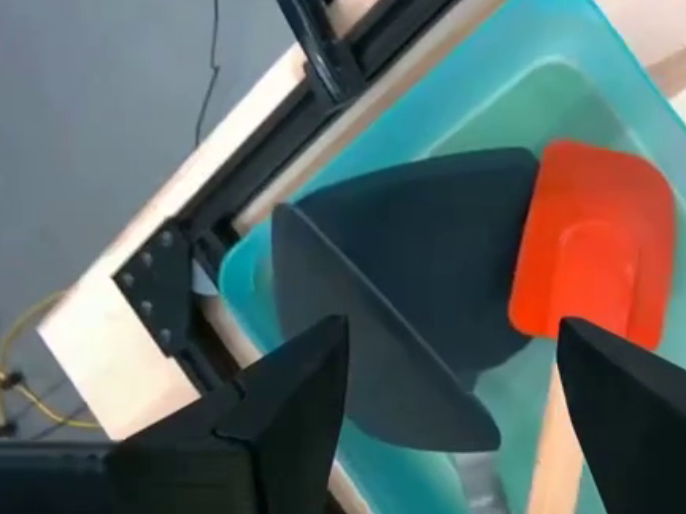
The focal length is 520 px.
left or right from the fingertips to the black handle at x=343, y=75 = left
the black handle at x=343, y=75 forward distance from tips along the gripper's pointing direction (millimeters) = 151
